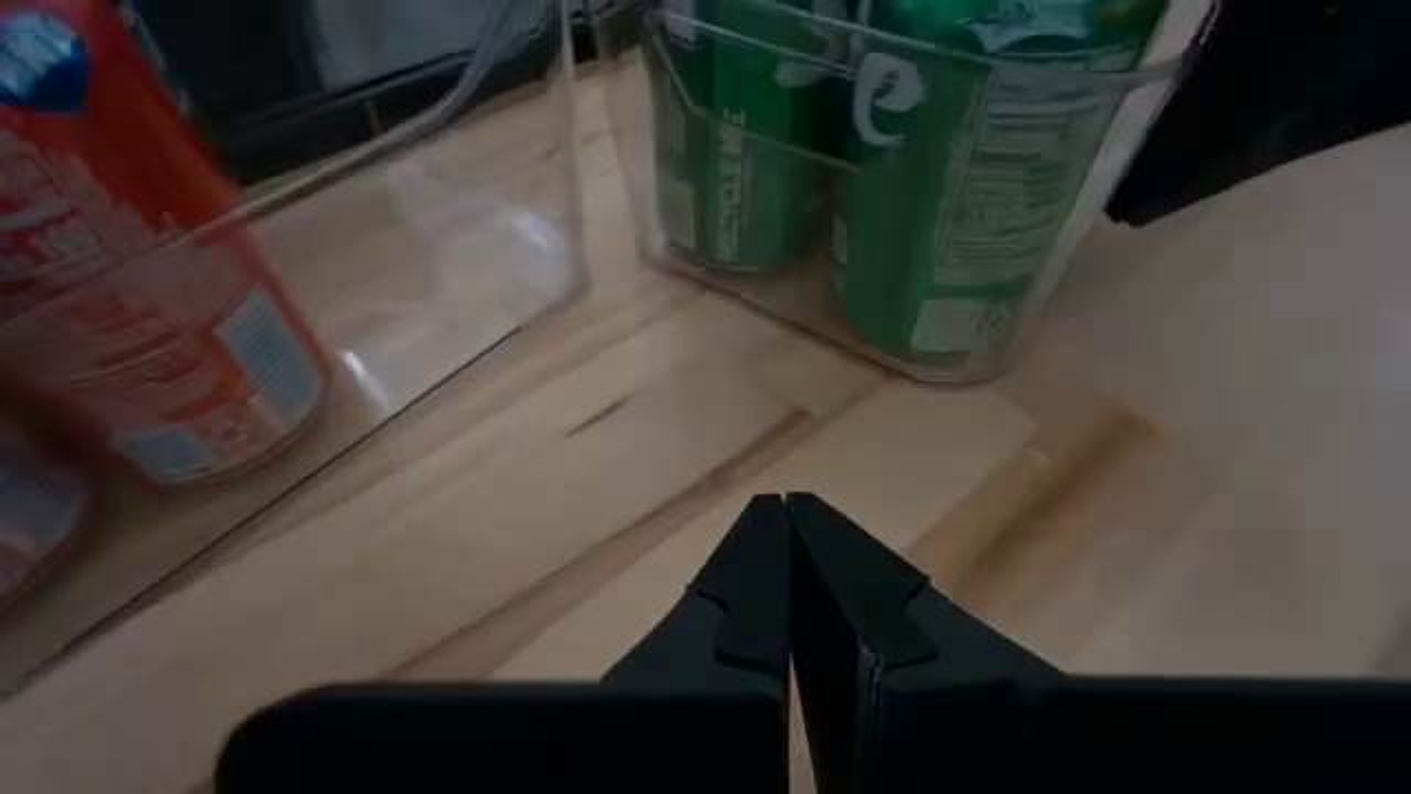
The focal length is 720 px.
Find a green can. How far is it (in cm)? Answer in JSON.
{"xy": [977, 133], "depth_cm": 16.7}
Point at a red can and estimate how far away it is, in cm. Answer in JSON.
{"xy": [155, 329], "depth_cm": 16.2}
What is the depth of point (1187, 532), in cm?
19.4
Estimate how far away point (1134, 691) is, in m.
0.034
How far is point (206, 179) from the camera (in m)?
0.169
